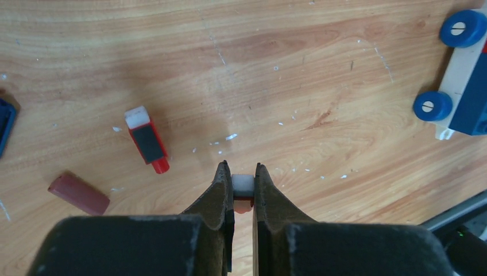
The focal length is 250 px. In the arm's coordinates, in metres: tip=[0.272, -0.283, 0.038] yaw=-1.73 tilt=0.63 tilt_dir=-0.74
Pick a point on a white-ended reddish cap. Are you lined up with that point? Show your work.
White-ended reddish cap: at (243, 191)
Where the gripper would land if lowered vertically: (230, 150)
Gap right in the image ≈ -0.016 m (measured in the arm's xy plane; from this camera angle, the point appears right of the landing spot)
Gap up in the image ≈ 0.011 m (measured in the arm's xy plane; from this camera angle, the point appears below the landing spot)
Image right, in the arm's axes = (cos(yaw), sin(yaw)) = (cos(-1.73), sin(-1.73)) = (-0.159, -0.987)
Image up, in the arm's axes = (-sin(yaw), cos(yaw)) = (0.987, -0.159)
Move = gap right · image right + gap up · image up = -0.016 · (-0.159, -0.987) + 0.011 · (0.987, -0.159) = (0.013, 0.014) m
New position = tip + move = (0.272, -0.283) + (0.013, 0.014) = (0.285, -0.269) m
Distance to move = √(0.013² + 0.014²) = 0.019 m
Lined up (within 0.02 m)? 0.019 < 0.02, so yes
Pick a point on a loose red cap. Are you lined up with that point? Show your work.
Loose red cap: at (79, 194)
Where the gripper would land if lowered vertically: (230, 150)
Gap right in the image ≈ -0.092 m
Gap up in the image ≈ -0.010 m
Image right, in the arm's axes = (cos(yaw), sin(yaw)) = (cos(-1.73), sin(-1.73)) = (-0.159, -0.987)
Image up, in the arm's axes = (-sin(yaw), cos(yaw)) = (0.987, -0.159)
Move = gap right · image right + gap up · image up = -0.092 · (-0.159, -0.987) + (-0.010) · (0.987, -0.159) = (0.005, 0.092) m
New position = tip + move = (0.272, -0.283) + (0.005, 0.092) = (0.277, -0.191) m
Distance to move = √(0.005² + 0.092²) = 0.092 m
Lined up (within 0.02 m)? 0.092 ≥ 0.02, so no
